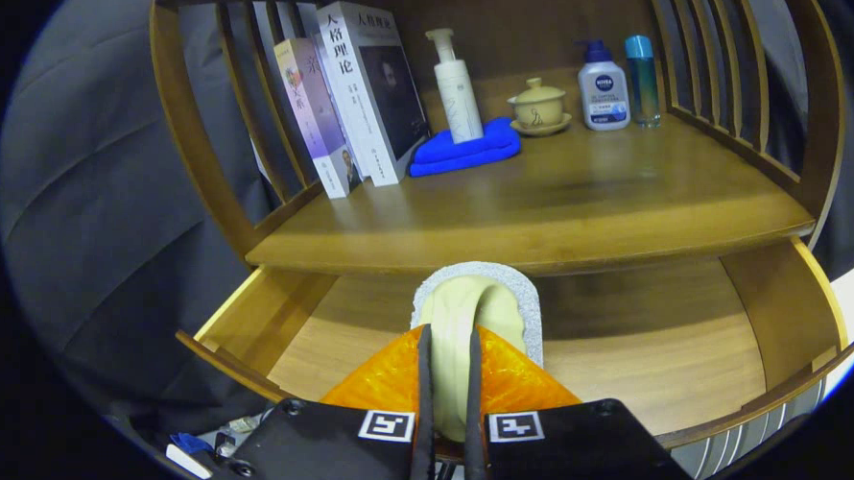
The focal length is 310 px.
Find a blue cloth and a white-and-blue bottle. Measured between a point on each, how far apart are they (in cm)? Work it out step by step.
Blue cloth: at (443, 156), depth ~ 36.5 cm
White-and-blue bottle: at (601, 78), depth ~ 33.7 cm
Difference in the image plane ~ 23.0 cm
Depth difference = 36.5 - 33.7 = 2.8 cm
Total distance = sqrt(difference in the image plane**2 + depth difference**2) = sqrt(23.0**2 + 2.8**2) = 23.2 cm
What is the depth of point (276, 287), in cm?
30.2
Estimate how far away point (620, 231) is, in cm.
18.9
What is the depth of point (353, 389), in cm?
8.1
